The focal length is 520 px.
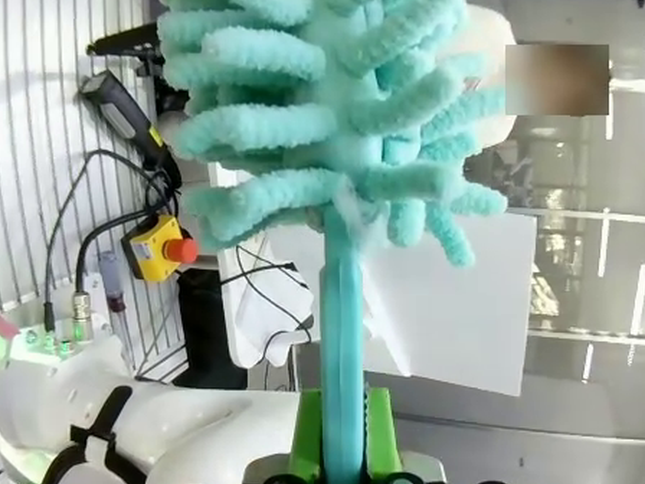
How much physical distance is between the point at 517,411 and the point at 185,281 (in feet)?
7.91

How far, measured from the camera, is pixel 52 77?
23.45 inches

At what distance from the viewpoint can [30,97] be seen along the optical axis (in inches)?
22.27

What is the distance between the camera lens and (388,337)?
929mm

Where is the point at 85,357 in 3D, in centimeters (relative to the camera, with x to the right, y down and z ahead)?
(-26.9, 12.9, 54.1)

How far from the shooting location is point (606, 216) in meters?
2.30

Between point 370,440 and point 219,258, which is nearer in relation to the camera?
point 370,440

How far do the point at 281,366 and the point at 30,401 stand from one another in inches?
21.21

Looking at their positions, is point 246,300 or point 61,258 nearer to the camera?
point 61,258

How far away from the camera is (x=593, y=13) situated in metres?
2.12

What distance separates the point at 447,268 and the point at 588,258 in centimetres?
203.5

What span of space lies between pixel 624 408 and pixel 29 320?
110.80 inches

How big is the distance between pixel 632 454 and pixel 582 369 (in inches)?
24.39

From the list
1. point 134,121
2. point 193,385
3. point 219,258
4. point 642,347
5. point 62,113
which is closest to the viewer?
point 62,113

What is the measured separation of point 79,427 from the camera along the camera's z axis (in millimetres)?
465

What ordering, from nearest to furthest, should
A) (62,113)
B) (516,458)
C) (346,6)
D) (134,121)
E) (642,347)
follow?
(346,6) → (62,113) → (134,121) → (642,347) → (516,458)

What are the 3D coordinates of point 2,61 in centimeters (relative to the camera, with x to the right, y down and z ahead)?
(-37.9, -22.5, 51.9)

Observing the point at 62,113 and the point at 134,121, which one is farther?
the point at 134,121

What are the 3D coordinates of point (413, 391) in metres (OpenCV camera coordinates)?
(0.539, 0.860, 2.922)

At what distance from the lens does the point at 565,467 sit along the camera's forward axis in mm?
2589

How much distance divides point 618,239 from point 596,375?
2.372 ft

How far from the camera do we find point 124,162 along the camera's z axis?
0.73 meters

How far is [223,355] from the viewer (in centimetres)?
92.1
